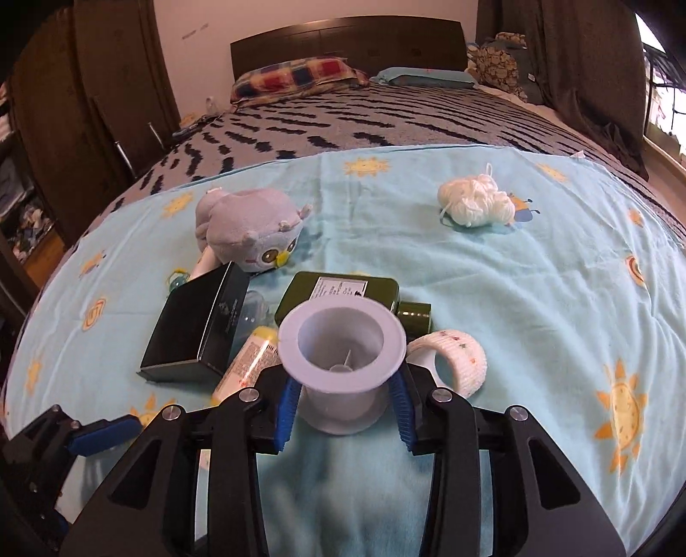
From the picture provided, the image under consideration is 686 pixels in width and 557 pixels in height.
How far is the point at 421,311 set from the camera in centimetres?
12.7

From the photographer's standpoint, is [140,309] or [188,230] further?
[188,230]

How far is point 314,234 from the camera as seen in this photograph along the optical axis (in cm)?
22.1

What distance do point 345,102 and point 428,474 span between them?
3.187 ft

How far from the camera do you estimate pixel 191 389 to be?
0.444 ft

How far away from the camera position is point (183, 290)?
16.4cm

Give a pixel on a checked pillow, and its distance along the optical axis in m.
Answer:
[296,76], 0.981 m

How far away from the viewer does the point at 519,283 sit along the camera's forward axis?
14.7 centimetres

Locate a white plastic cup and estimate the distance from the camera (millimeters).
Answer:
(343, 343), 111 millimeters

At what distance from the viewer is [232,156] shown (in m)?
0.48

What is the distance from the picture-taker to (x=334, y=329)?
0.359 feet

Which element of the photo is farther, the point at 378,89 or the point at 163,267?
the point at 378,89

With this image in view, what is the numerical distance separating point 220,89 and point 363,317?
194.1 centimetres

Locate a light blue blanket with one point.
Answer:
(535,299)

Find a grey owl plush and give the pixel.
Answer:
[247, 230]

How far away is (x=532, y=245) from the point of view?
0.574 feet

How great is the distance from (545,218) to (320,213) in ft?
0.74

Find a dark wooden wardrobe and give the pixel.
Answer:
(86, 106)

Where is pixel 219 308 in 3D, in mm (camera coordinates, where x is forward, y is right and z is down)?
(132, -66, 14)

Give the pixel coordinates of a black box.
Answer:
(194, 330)

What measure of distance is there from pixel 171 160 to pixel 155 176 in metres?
0.13

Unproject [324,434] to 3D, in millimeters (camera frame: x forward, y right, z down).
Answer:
(110, -8, 72)

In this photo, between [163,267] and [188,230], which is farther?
[188,230]
